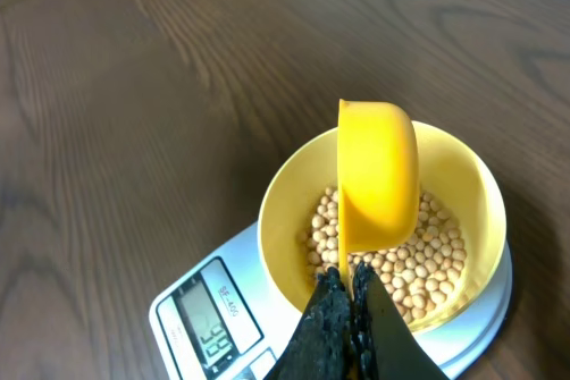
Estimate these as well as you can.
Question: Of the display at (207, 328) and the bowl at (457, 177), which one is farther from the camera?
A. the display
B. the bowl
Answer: A

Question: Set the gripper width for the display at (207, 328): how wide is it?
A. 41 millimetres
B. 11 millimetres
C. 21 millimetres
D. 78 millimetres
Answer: C

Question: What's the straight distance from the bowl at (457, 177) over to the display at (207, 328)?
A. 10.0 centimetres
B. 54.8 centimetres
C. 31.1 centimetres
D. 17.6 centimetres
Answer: D

